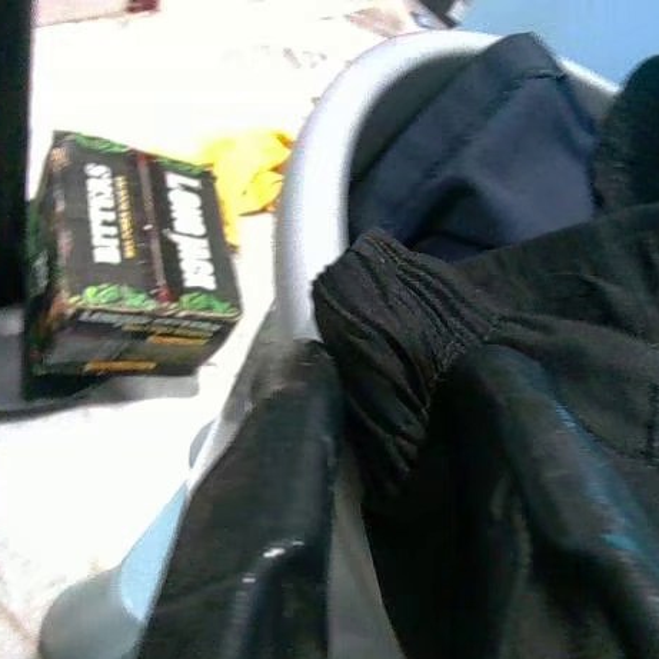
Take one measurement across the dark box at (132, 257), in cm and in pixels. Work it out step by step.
Physical size ≈ 27.5 cm
Endpoints: (132, 149), (132, 372)
Apparent size = 372 − 149 = 223 px
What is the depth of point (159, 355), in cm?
70.6
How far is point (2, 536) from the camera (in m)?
0.61
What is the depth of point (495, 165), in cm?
20.9
